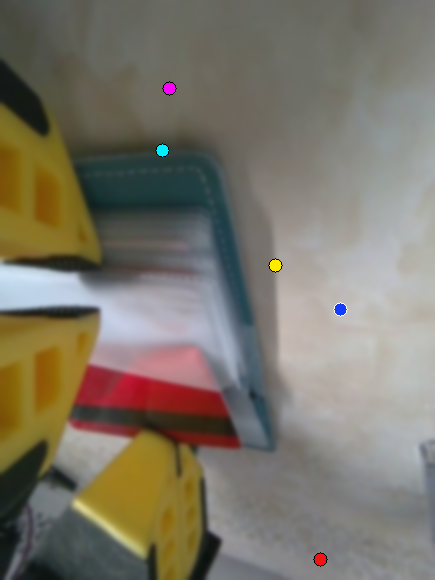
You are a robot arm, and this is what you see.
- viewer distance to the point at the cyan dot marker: 7.9 cm
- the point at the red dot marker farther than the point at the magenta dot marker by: 30.1 cm
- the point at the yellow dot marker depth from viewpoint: 9.5 cm
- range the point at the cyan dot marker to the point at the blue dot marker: 6.3 cm
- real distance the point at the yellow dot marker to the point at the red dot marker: 41.4 cm
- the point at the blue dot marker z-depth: 9.9 cm
